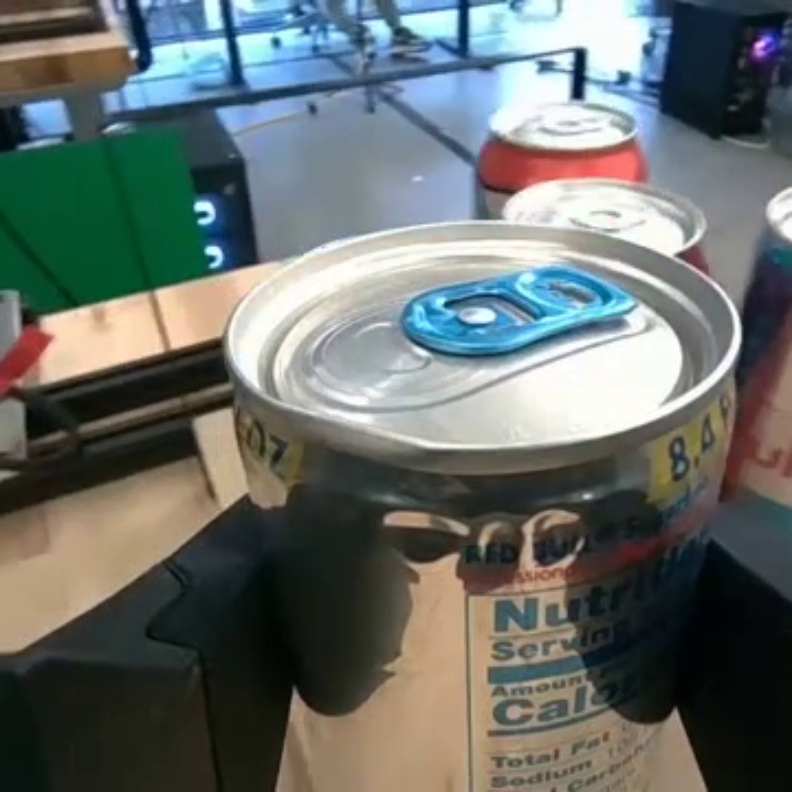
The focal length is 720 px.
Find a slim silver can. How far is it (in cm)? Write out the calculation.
Location: (482, 364)
Edges: (260, 507), (711, 507)
Size in pixels = 711 - 260 = 451 px
True size ~ 4.7 cm
Depth = focal length * true size / size in pixels = 720 * 4.7 / 451 = 7.5 cm
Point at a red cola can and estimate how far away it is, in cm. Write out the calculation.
Location: (630, 210)
Edges: (526, 189), (703, 235)
Size in pixels = sqrt((703 - 526)**2 + (235 - 189)**2) = 183 px
True size ~ 5.2 cm
Depth = focal length * true size / size in pixels = 720 * 5.2 / 183 = 20.5 cm
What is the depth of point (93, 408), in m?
0.381
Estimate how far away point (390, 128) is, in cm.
327.3
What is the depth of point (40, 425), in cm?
36.3
